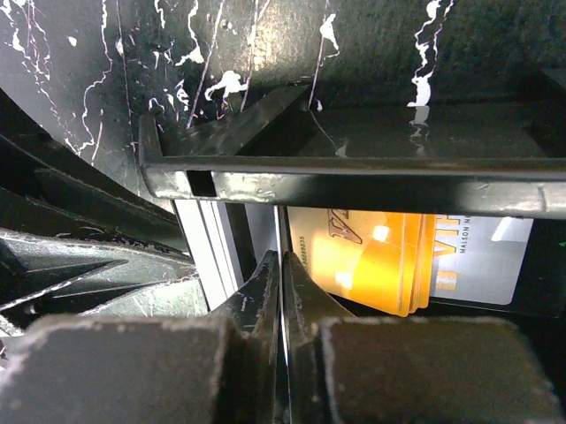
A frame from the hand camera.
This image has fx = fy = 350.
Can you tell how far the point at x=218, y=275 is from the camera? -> Maybe 130 mm.
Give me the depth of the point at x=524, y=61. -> The depth is 112 mm.
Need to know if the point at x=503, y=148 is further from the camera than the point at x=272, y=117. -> no
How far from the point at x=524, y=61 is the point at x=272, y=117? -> I'd say 85 mm.
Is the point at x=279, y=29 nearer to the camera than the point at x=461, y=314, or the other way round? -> The point at x=279, y=29 is nearer.
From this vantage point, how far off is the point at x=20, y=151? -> Approximately 130 mm.
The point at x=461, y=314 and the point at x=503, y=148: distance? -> Looks like 105 mm.
